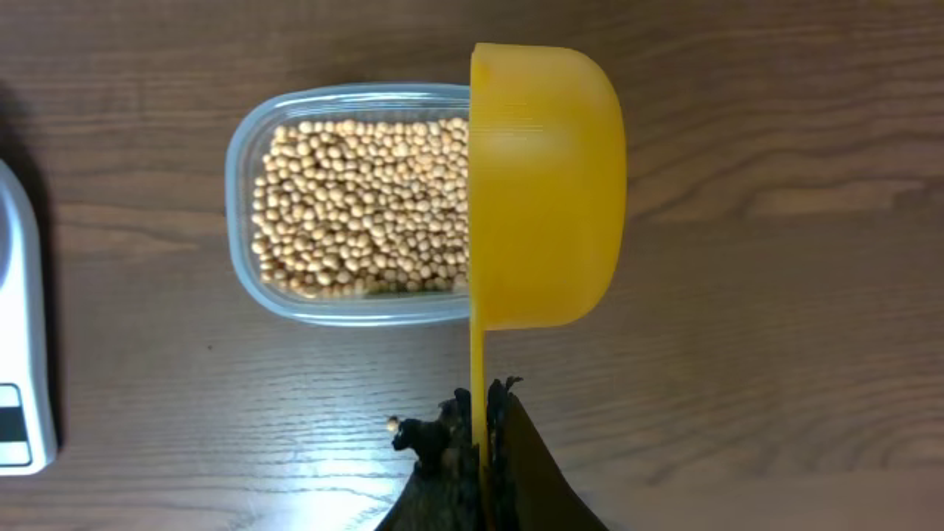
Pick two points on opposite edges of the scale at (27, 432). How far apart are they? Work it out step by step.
Real size ≈ 17.0 cm
Edges: (28, 201), (28, 474)
Size in pixels = 474 − 201 = 273 px
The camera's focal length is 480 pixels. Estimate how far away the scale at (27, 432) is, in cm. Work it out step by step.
Depth = focal length × real size ÷ size in pixels = 480 × 17.0 ÷ 273 = 29.9 cm
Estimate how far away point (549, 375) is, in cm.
31.9
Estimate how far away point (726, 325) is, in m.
0.321
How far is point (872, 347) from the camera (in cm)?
32.5
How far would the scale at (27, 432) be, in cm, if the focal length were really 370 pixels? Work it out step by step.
Depth = focal length × real size ÷ size in pixels = 370 × 17.0 ÷ 273 = 23.0 cm
